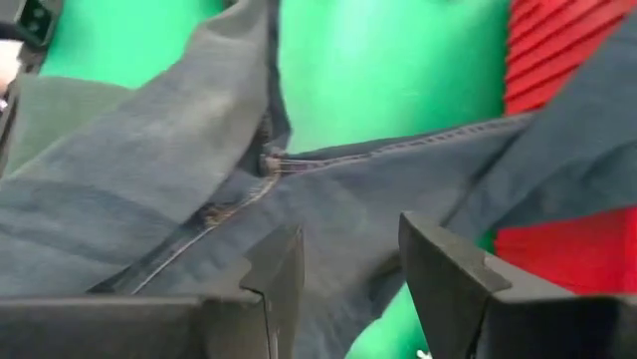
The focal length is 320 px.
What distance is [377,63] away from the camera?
0.479 metres

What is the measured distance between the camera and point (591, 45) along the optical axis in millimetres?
372

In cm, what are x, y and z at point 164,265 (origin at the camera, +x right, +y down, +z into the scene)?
(-14.5, 8.0, 30.0)

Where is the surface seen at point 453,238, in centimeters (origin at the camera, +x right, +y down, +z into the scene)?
(3.5, 1.5, 8.2)

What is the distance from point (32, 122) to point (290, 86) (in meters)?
0.281

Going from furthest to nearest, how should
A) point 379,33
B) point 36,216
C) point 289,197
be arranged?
point 379,33
point 289,197
point 36,216

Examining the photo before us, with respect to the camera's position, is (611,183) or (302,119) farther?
(302,119)

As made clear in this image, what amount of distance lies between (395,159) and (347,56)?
0.214 metres

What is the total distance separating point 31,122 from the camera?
298 mm

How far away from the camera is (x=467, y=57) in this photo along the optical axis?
519 mm

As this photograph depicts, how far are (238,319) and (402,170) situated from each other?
31.0 cm

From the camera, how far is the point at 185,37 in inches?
16.44

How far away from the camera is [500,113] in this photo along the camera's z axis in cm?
51.9

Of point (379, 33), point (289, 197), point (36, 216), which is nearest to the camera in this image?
point (36, 216)

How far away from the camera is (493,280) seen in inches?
2.43

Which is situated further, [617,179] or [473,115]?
[473,115]

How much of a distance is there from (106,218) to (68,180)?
0.038 m

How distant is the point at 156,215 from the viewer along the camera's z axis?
254mm

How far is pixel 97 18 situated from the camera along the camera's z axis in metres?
0.398

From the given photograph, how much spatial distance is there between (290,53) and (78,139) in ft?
0.958

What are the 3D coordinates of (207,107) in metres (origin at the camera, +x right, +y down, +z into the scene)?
(-0.099, -0.065, 0.282)

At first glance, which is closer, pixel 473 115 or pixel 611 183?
pixel 611 183

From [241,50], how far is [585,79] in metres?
0.336
